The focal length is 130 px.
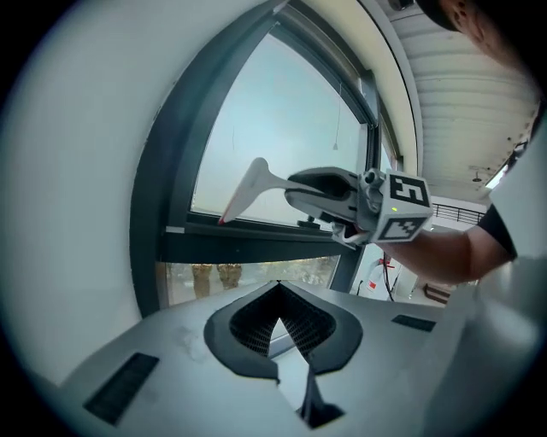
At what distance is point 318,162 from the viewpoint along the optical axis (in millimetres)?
475

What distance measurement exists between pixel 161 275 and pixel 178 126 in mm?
314

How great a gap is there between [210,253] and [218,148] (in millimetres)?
246

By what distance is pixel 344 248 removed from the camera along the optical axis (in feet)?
2.036

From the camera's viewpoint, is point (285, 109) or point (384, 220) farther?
point (285, 109)

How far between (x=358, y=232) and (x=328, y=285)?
2.611ft

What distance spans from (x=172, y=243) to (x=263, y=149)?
325 mm

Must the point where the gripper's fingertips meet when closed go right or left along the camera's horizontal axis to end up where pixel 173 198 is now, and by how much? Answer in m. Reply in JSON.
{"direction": "left", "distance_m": 0.178}

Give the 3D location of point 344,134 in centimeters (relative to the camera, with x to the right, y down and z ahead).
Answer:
(35.3, -43.1, 55.1)

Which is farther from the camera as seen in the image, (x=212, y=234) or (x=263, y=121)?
(x=263, y=121)

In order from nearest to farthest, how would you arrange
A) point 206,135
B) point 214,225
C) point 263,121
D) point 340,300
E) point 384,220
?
point 340,300 → point 384,220 → point 206,135 → point 214,225 → point 263,121

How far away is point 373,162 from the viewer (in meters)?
0.637

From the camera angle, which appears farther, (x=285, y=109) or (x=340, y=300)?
(x=285, y=109)

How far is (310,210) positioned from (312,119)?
1.511 feet

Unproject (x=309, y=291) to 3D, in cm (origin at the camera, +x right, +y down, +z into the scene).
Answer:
(2.5, 5.4, 8.4)

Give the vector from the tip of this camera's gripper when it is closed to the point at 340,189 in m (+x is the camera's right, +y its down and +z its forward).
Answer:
(0.093, -0.097, 0.077)

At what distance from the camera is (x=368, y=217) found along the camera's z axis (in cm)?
14.3

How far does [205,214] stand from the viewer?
244 mm

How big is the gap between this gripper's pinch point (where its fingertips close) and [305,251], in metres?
0.342

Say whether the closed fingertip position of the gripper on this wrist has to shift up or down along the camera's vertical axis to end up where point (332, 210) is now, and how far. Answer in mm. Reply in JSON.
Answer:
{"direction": "up", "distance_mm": 63}

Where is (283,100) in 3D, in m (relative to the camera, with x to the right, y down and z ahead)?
(0.026, -0.391, 0.340)

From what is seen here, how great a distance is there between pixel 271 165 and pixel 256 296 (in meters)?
0.357

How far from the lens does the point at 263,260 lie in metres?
0.340

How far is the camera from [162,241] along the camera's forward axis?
0.190m

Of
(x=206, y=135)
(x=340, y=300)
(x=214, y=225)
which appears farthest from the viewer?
(x=214, y=225)

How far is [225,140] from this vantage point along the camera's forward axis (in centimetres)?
28.3

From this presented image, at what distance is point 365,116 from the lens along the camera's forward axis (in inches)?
21.58
